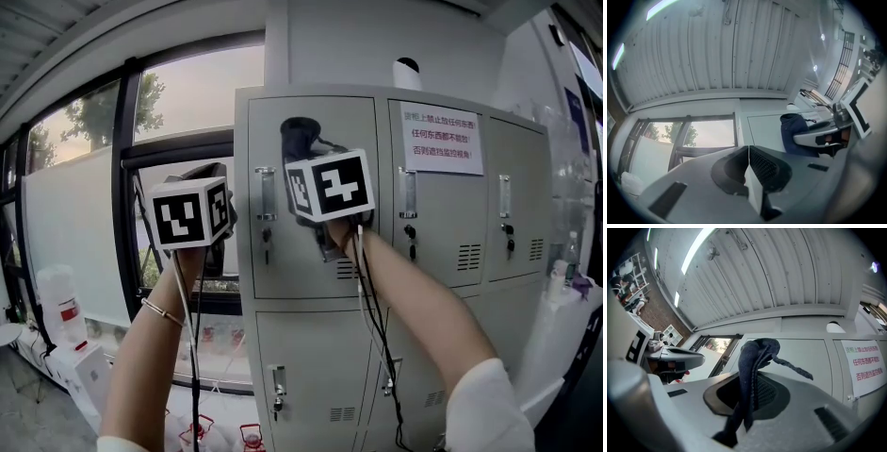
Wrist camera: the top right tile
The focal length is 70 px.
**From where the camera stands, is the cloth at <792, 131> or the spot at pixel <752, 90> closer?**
the cloth at <792, 131>

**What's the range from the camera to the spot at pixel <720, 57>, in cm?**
Approximately 82.8 centimetres.

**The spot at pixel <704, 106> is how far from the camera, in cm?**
103.7 centimetres, roughly.

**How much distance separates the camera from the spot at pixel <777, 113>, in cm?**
About 30.7 centimetres from the camera.

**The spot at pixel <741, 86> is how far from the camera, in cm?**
The camera is 125.8 centimetres from the spot at pixel <741, 86>.

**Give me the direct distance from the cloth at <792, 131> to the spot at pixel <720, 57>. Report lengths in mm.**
It comes to 1284 millimetres.

